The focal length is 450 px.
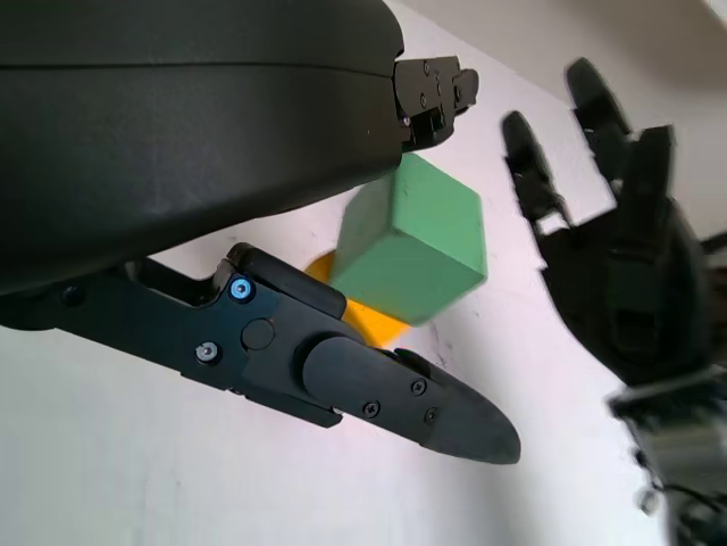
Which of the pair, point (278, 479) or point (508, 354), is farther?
point (508, 354)

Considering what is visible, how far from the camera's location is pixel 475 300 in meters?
0.378

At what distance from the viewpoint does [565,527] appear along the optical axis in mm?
327

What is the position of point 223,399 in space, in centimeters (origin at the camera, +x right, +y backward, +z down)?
(-7.2, -22.9, 6.7)

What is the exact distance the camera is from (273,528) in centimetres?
21.2

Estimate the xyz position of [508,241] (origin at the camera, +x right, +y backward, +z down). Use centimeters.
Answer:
(14.8, -45.1, -2.8)

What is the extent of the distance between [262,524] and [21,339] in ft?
0.454

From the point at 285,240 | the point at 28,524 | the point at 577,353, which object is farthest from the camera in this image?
the point at 577,353

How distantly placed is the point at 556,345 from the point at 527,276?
0.070 m

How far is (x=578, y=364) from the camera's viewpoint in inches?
16.86

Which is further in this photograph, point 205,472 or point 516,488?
point 516,488

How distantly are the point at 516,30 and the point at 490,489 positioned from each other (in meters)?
0.557

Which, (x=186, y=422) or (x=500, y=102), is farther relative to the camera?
(x=500, y=102)

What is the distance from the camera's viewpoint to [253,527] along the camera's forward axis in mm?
208

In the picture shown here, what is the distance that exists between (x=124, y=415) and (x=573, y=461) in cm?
33.9

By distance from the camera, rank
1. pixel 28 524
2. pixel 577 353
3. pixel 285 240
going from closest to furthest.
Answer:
pixel 28 524 → pixel 285 240 → pixel 577 353

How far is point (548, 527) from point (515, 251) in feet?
0.799

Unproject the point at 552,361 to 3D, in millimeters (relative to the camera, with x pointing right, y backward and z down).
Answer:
(174, -406, 84)

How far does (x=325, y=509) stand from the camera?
23.1cm

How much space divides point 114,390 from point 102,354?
1.9 centimetres

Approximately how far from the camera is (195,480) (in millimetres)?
203

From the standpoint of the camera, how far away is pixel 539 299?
1.430ft

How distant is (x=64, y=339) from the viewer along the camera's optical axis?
8.09 inches
